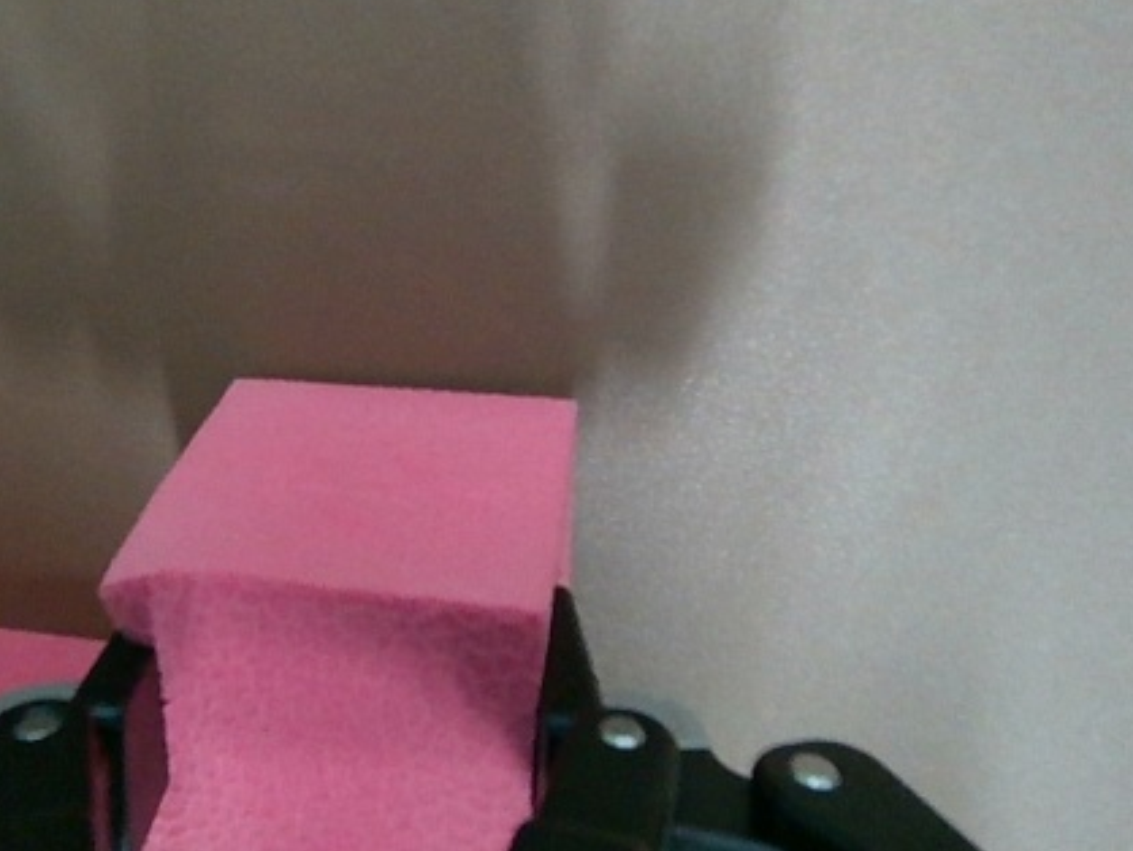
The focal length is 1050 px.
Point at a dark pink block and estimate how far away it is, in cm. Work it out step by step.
Position in the image: (340, 570)
Edge pixels: (156, 646), (540, 661)
Size in the image = √((540 - 156)² + (661 - 646)²) = 384 px
Real size ≈ 4.8 cm
Depth = focal length × real size / size in the image = 1050 × 4.8 / 384 = 13.1 cm
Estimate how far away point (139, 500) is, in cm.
19.6
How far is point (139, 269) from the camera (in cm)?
18.1
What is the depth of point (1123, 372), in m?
0.164
